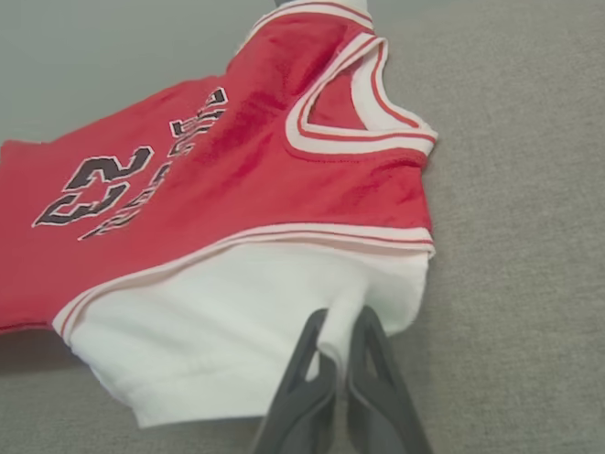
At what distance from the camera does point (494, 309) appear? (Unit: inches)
6.8 inches.
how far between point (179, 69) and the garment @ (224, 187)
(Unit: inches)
24.2 inches.
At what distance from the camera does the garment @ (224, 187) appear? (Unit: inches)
10.7 inches.
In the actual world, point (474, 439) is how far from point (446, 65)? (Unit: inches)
9.8 inches.
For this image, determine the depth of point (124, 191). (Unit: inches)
12.3 inches.
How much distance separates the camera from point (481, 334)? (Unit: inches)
6.6 inches.
